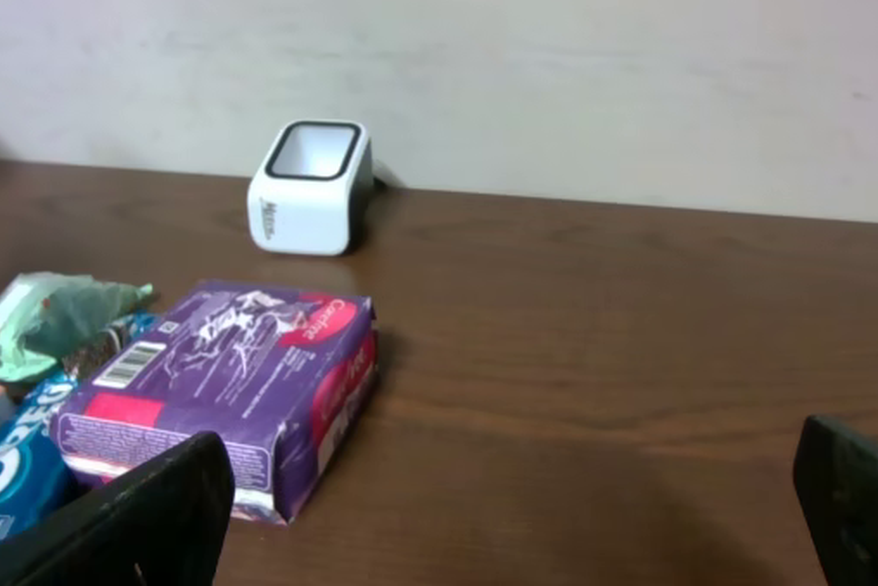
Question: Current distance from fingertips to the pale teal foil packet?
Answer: 14.3 inches.

